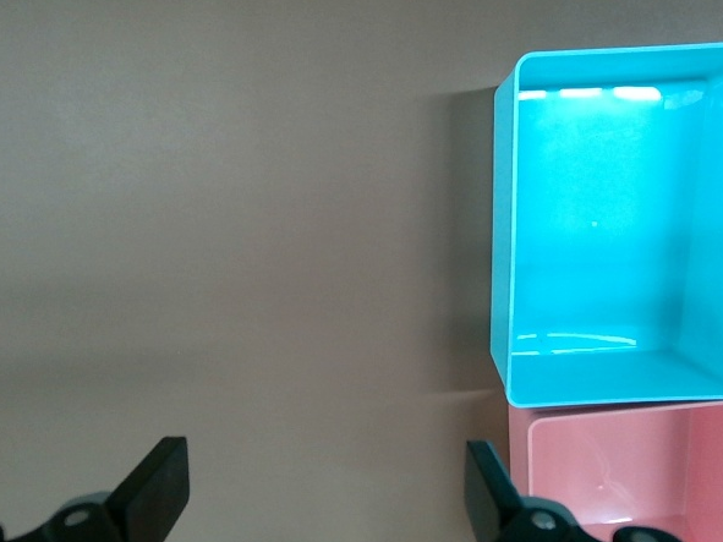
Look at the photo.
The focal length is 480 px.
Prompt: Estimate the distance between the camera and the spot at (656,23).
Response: 46.8 centimeters

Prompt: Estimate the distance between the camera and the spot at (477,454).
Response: 13.4 centimeters

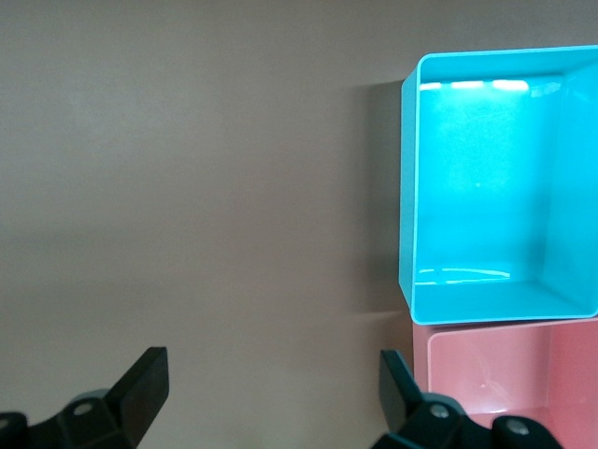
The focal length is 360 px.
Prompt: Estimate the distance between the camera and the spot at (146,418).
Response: 12.8 centimeters

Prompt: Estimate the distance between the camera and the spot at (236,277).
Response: 53.8 centimeters

